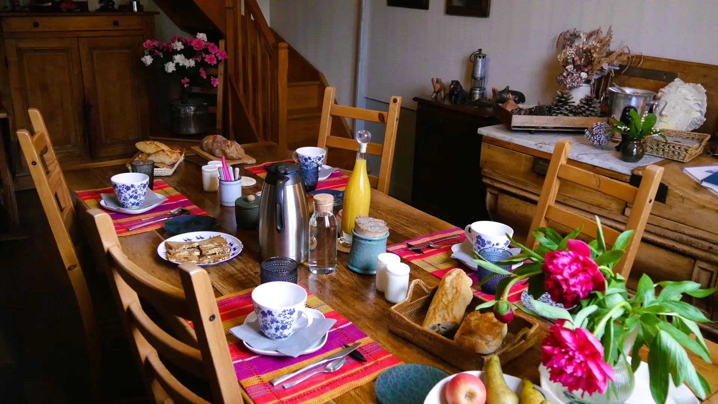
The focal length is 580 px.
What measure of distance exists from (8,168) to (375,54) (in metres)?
2.41

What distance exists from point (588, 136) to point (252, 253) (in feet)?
5.25

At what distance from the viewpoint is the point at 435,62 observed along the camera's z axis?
3.63 metres

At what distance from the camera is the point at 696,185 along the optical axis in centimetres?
202

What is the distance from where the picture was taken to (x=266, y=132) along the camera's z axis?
14.2 ft

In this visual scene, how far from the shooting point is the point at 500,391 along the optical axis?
0.88 m

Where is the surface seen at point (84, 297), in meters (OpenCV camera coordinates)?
(-0.82, 0.29, 1.73)

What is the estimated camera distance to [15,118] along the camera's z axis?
407 cm

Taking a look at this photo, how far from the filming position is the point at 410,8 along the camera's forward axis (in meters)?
3.74

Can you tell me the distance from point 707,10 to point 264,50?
2643 mm

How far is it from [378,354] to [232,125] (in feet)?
12.1

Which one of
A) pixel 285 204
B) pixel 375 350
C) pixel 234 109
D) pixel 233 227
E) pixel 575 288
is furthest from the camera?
pixel 234 109

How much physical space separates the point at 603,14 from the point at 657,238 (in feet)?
3.94

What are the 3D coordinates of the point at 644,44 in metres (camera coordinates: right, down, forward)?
(1.30, -0.72, 2.63)

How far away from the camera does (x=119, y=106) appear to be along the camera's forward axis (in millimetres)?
4473

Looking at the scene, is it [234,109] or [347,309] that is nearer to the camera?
[347,309]

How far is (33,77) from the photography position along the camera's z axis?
4094mm

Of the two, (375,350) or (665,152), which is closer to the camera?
(375,350)

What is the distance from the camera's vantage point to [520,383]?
37.7 inches

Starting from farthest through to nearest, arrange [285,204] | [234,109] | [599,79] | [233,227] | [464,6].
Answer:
1. [234,109]
2. [464,6]
3. [599,79]
4. [233,227]
5. [285,204]

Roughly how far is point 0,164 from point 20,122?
3.56 feet

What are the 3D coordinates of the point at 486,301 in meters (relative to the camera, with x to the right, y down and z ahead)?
(0.26, 0.20, 1.19)
